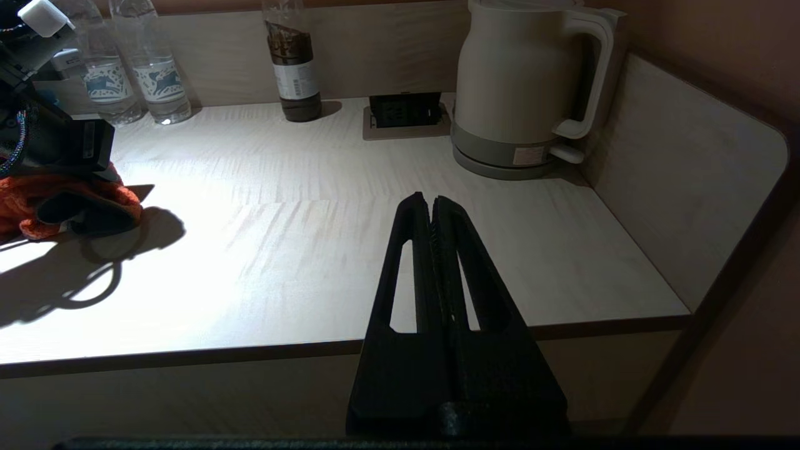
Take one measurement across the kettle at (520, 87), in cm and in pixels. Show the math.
Actual size ≈ 16.9 cm
Opposite edges: (457, 80), (611, 97)
Size in the image = √((611 − 457)² + (97 − 80)²) = 155 px
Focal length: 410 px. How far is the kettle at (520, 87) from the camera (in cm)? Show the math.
Depth = focal length × actual size ÷ size in the image = 410 × 16.9 ÷ 155 = 44.7 cm
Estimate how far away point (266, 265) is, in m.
0.393
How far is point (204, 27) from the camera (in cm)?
64.3
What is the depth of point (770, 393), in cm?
28.8
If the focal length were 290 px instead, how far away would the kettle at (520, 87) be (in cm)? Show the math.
Depth = focal length × actual size ÷ size in the image = 290 × 16.9 ÷ 155 = 31.6 cm
